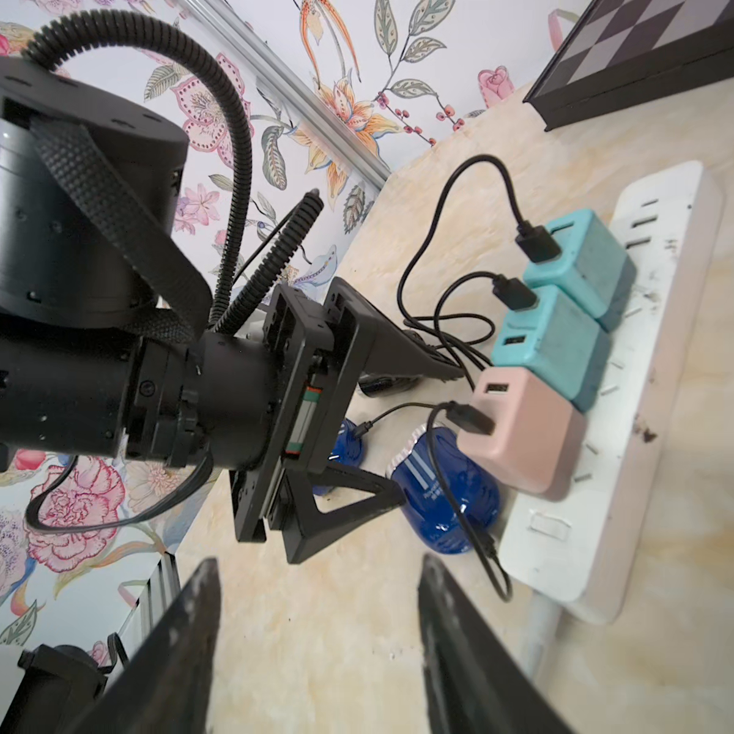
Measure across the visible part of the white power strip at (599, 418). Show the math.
True size ≈ 22.1 cm
Endpoints: (553, 598), (663, 171)
Size in the image = √((663 - 553)² + (598 - 171)²) = 441 px
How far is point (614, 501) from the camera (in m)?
0.17
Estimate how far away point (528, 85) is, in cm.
50.0
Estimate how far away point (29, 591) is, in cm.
59.8
